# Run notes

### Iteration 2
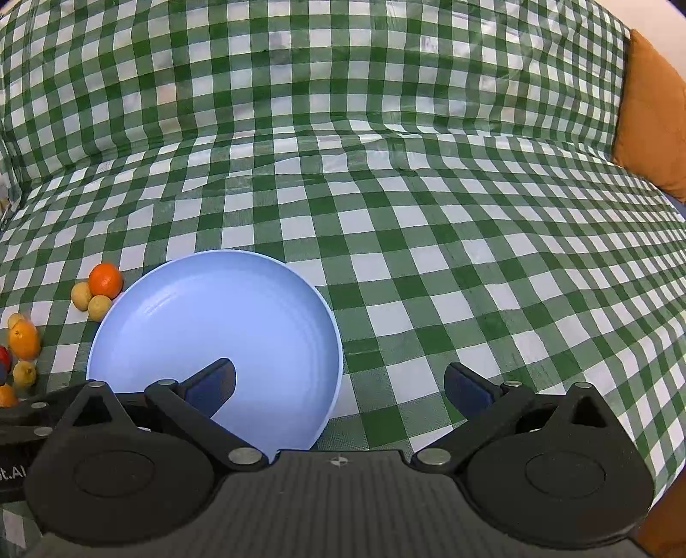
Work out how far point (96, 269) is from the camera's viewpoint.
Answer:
The depth is 9.8 inches.
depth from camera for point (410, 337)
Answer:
Depth: 10.0 inches.

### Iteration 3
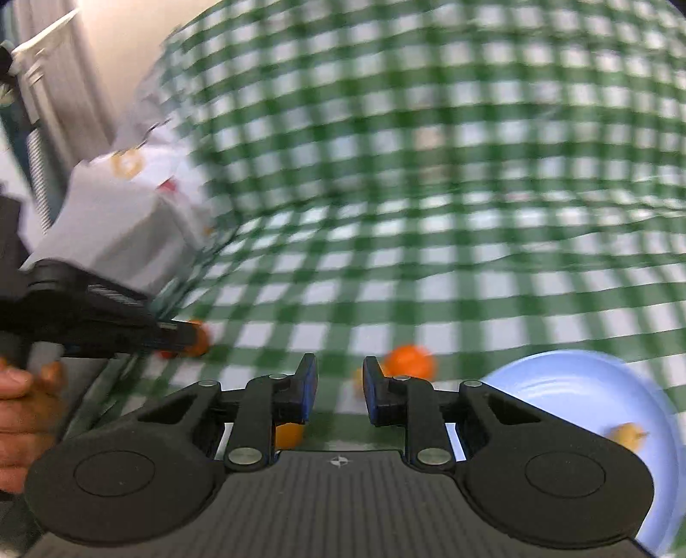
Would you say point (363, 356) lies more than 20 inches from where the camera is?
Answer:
No.
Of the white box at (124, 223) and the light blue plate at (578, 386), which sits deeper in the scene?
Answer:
My answer is the white box.
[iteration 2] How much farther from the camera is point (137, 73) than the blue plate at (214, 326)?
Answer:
3.6 inches, approximately.
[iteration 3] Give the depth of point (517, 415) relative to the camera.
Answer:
About 2.8 inches from the camera.
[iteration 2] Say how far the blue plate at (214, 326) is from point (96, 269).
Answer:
I'd say 5.9 inches.
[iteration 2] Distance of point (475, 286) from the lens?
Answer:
11.4 inches from the camera.
